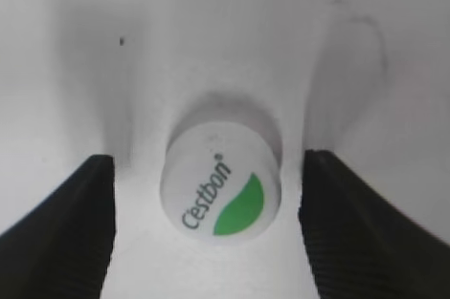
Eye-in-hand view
The straight-line distance between the gripper tips and the cap at 220,189 is 0.011 metres.
